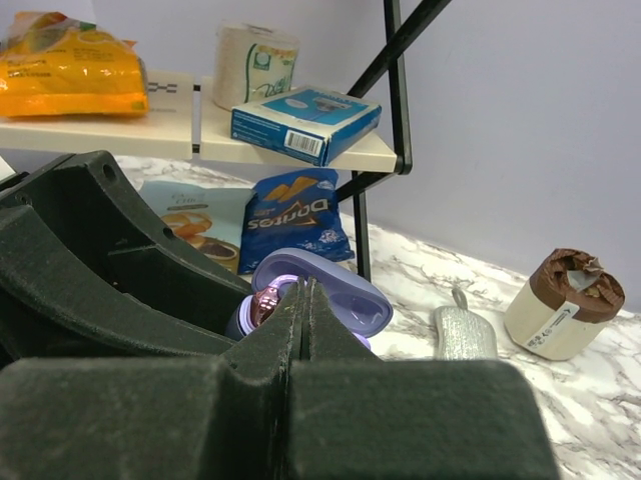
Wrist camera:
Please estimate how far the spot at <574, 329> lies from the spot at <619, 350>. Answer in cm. It's about 18 cm.
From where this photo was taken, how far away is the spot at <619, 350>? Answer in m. The spot at <619, 350> sits about 0.62 m away.
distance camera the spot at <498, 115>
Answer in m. Looks like 0.62 m.
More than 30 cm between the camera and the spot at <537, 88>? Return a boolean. True
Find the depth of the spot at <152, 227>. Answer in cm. That's 15 cm.
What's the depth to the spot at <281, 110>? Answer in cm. Estimated at 44 cm.
